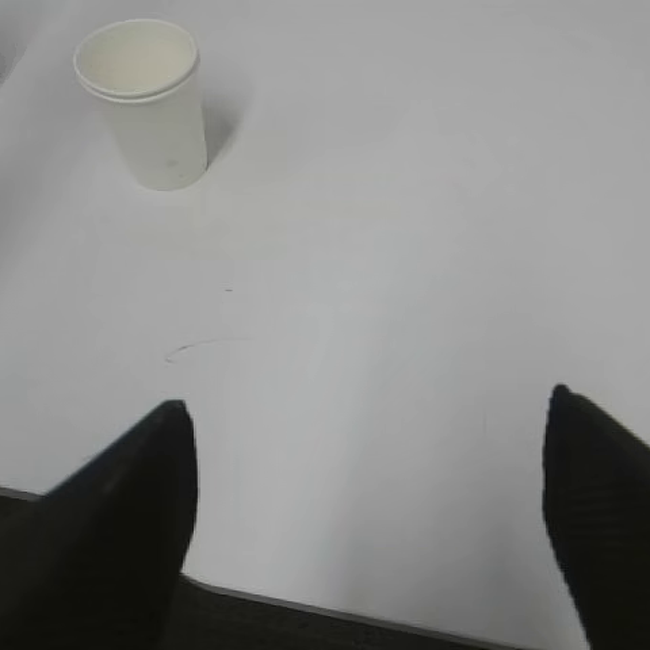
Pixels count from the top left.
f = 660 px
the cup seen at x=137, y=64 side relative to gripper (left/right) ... Left
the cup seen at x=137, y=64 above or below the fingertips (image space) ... Above
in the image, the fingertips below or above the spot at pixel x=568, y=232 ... Below
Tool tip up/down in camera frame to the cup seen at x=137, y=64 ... Up
